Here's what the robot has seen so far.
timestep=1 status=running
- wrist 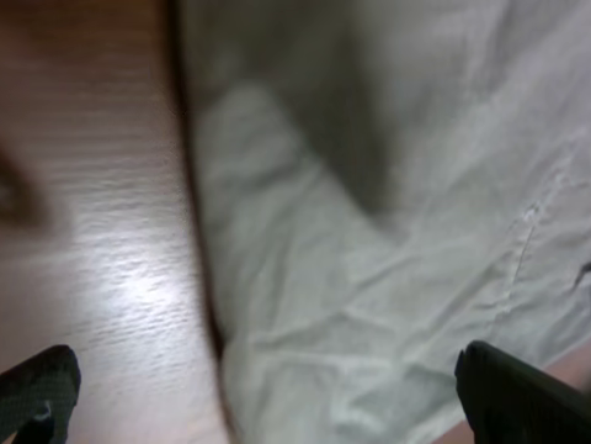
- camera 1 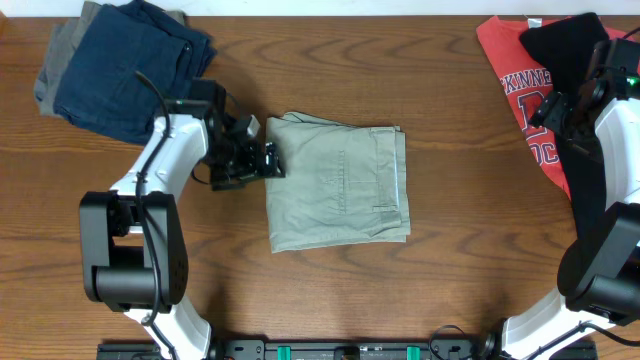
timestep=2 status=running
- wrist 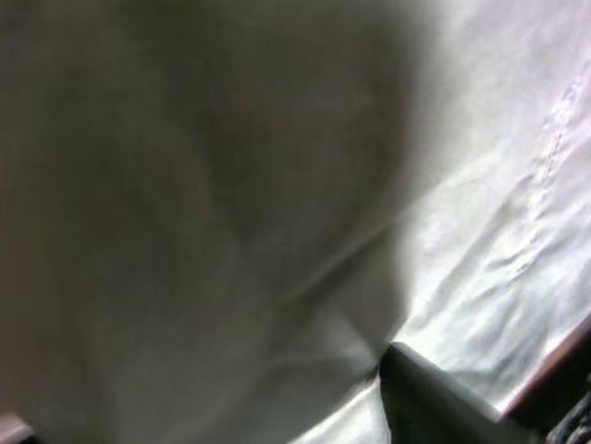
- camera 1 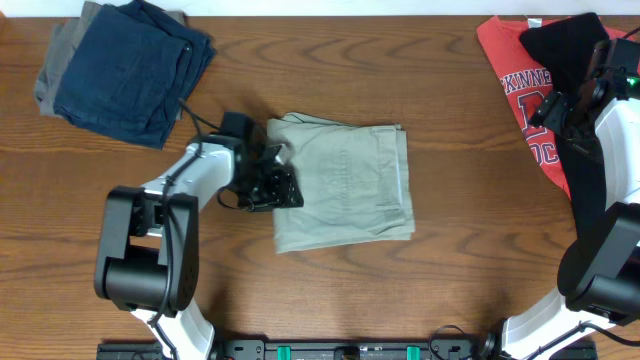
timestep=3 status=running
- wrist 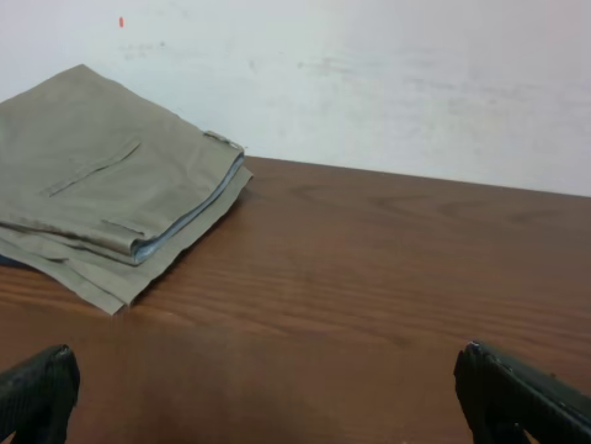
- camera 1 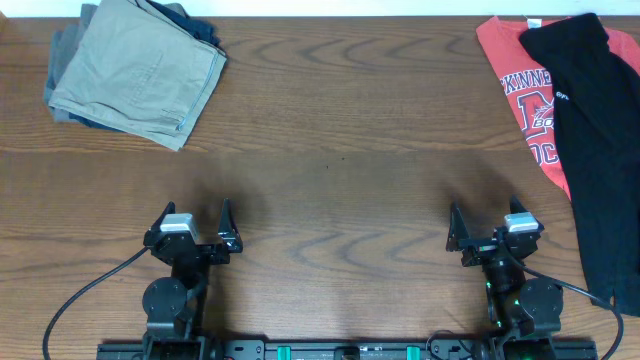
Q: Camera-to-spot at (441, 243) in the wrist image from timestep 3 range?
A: 18.7 in
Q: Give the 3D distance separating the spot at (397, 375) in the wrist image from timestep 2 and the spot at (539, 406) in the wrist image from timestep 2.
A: 14.9 in
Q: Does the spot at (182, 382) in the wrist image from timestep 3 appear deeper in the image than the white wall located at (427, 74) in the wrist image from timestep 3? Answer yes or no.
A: No
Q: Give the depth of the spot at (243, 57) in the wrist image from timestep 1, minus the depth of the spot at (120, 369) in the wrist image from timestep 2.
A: 1.2 in
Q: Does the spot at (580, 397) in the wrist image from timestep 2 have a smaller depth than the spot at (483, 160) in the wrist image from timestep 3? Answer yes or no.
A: Yes
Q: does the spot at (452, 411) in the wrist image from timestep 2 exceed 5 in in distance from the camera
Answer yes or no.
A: No
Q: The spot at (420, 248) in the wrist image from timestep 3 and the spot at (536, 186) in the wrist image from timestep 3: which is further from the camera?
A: The spot at (536, 186) in the wrist image from timestep 3
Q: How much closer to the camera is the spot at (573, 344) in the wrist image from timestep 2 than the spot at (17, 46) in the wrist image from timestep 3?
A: 4.5 in
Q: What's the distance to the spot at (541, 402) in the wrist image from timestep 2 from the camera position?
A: 14.6 in
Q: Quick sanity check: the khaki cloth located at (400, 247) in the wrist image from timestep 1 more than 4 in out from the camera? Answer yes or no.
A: Yes
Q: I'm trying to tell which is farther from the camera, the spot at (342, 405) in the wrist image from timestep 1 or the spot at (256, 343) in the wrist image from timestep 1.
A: The spot at (342, 405) in the wrist image from timestep 1
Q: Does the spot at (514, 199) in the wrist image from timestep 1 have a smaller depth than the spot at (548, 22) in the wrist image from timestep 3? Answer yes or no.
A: Yes
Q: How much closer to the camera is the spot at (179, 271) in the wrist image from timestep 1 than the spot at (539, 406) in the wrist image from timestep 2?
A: 9.1 in
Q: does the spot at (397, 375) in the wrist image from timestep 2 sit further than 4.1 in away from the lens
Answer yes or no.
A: No
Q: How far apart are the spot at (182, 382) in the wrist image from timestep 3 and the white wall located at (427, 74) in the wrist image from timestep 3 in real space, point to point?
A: 19.4 in
